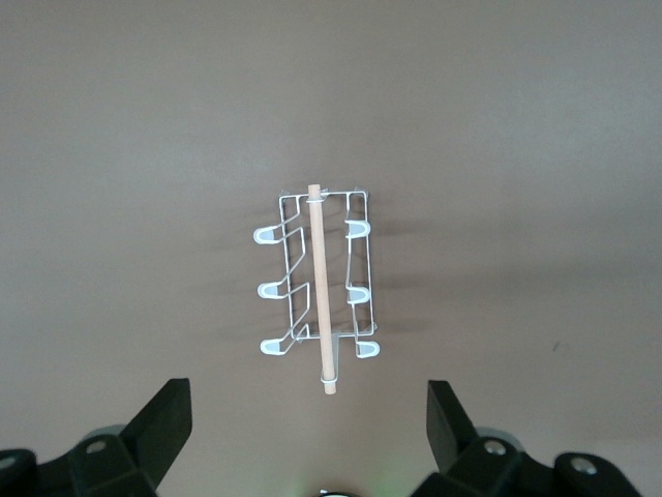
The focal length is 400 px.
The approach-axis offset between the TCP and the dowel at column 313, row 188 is 29 cm.
